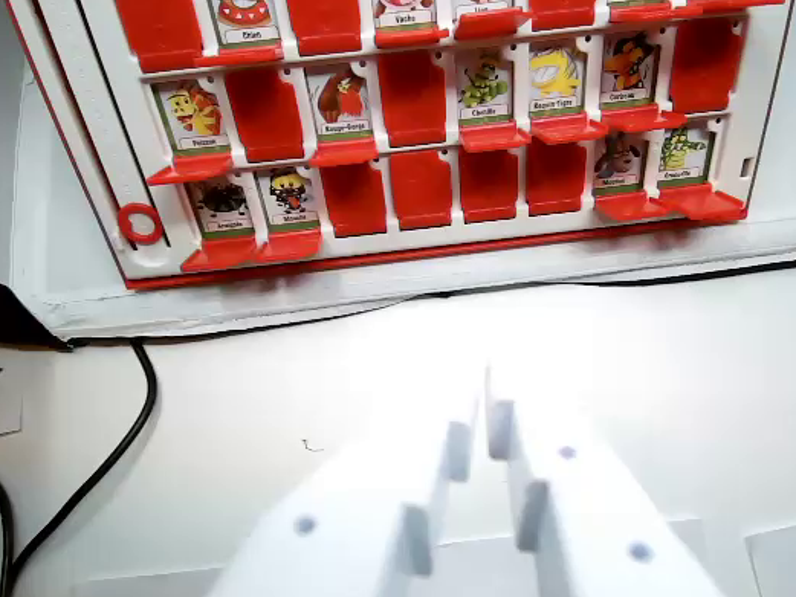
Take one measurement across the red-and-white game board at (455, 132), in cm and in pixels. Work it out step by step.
True span ≈ 31.4 cm
Edges: (60, 132), (764, 132)
Span in pixels = 764 − 60 = 704 px
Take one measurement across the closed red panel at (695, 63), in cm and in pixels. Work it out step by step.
True span ≈ 3.0 cm
Edges: (672, 61), (739, 69)
Span in pixels = √((739 − 672)² + (69 − 61)²) = 67 px
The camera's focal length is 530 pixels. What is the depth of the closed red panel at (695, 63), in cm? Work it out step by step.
Depth = focal length × true span ÷ span in pixels = 530 × 3.0 ÷ 67 = 23.7 cm
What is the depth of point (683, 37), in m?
0.226
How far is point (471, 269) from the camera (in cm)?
27.2
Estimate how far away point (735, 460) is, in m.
0.261
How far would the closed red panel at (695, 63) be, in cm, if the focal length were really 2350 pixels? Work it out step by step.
Depth = focal length × true span ÷ span in pixels = 2350 × 3.0 ÷ 67 = 105.2 cm
